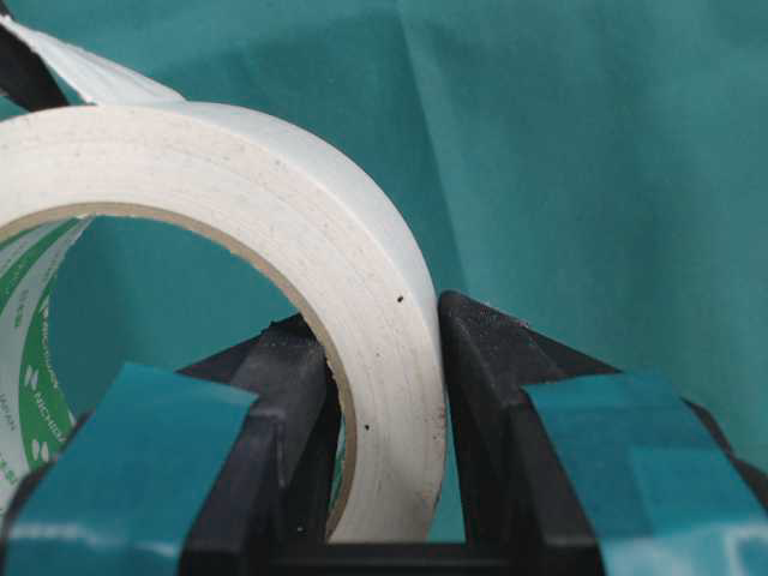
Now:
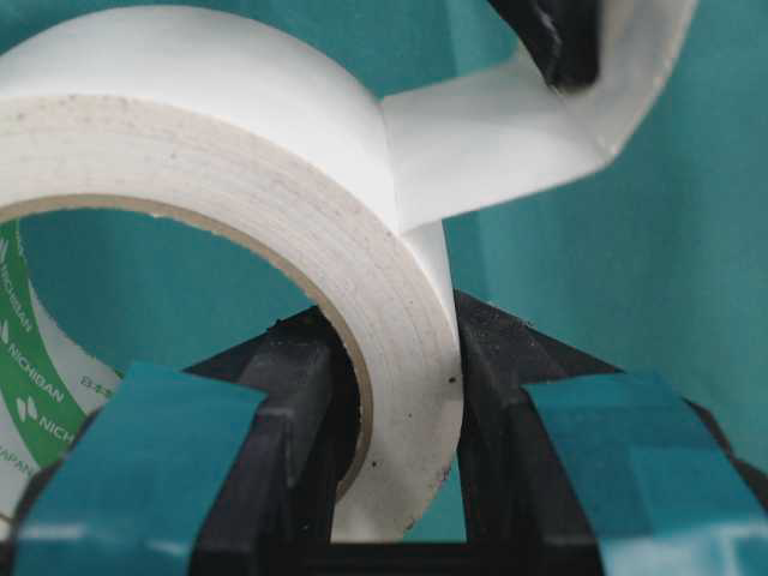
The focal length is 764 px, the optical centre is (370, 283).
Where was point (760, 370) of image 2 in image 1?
[688, 392]
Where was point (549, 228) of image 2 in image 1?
[465, 283]
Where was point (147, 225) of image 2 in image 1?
[100, 325]
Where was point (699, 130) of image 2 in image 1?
[588, 176]
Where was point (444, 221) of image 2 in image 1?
hidden
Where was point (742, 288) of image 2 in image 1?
[656, 316]
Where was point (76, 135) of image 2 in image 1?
moved
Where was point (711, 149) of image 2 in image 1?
[603, 192]
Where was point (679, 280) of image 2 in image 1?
[595, 316]
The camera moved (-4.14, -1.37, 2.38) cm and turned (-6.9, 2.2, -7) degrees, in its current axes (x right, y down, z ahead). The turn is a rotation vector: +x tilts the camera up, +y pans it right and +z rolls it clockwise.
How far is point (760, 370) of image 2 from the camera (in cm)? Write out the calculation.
In image 1: (688, 392)
Lens distortion: small
Corrected for the turn = (688, 392) rotated by (6.9, -2.2, 7) degrees = (641, 334)
Disparity in x = 641 − 760 = -119 px
Pixels from centre = 641 − 370 = 271 px
Depth = (focal length × move right − pixels from centre × move ahead) / disparity = (764 × (-4.14) − 271 × 2.38) / (-119) = (-3162.96 − 644.98) / (-119) = -3807.94 / (-119) = 32.0 cm
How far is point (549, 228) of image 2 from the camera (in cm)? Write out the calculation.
In image 1: (465, 283)
Lens distortion: small
Corrected for the turn = (465, 283) rotated by (6.9, -2.2, 7) degrees = (441, 201)
Disparity in x = 441 − 549 = -108 px
Pixels from centre = 441 − 370 = 71 px
Depth = (focal length × move right − pixels from centre × move ahead) / disparity = (764 × (-4.14) − 71 × 2.38) / (-108) = (-3162.96 − 168.98) / (-108) = -3331.94 / (-108) = 30.9 cm
